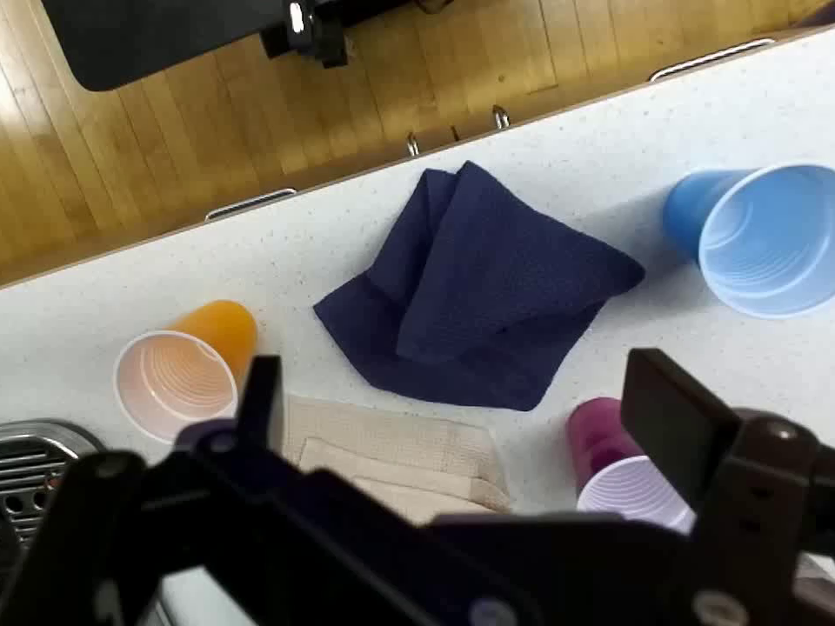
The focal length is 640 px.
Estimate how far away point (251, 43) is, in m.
1.28
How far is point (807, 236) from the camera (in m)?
0.41
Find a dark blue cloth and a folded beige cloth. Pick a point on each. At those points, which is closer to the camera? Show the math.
Dark blue cloth: at (493, 278), depth ≈ 45.9 cm
Folded beige cloth: at (398, 444), depth ≈ 56.5 cm
Comparison: 45.9 < 56.5
Closer to the camera: dark blue cloth
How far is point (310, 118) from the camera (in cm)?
130.2
